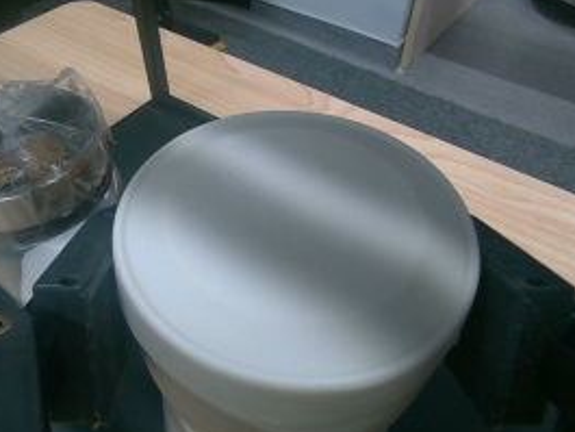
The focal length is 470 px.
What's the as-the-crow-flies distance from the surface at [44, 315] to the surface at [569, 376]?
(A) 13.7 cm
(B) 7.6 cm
(B)

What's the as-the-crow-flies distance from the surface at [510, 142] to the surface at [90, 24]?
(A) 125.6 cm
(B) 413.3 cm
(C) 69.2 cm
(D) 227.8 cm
(A)

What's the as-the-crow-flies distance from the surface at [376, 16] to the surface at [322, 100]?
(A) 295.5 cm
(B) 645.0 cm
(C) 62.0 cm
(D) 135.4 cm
(D)

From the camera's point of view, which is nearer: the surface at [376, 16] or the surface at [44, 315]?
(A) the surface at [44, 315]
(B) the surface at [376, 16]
(A)

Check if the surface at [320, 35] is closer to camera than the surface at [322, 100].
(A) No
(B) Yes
(A)

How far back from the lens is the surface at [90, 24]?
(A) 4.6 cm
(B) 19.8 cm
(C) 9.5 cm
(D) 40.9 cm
(D)

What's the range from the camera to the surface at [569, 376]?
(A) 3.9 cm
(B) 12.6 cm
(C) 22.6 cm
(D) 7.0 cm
(D)

